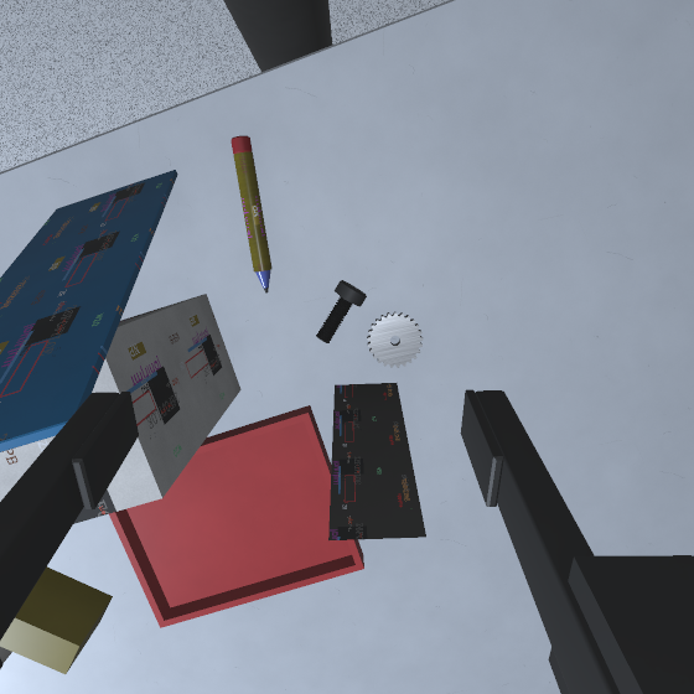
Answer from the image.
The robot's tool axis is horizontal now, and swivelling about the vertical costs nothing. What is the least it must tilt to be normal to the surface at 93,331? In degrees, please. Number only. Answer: 26
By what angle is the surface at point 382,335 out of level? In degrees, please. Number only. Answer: 0
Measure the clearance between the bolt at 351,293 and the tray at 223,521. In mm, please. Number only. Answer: 54
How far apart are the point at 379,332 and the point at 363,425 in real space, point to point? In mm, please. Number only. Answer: 76
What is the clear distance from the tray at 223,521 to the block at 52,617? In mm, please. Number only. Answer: 39
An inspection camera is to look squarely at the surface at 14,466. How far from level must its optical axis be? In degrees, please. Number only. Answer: 90
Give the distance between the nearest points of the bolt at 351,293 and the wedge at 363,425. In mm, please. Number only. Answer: 37
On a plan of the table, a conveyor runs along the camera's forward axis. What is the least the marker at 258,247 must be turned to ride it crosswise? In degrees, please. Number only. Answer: 82
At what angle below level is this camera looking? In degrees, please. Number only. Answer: 79
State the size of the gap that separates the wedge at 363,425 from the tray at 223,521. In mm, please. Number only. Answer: 14
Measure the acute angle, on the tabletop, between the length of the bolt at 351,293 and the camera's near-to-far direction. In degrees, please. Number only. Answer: 30
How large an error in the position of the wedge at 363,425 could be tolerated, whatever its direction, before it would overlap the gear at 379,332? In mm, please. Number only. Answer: 14
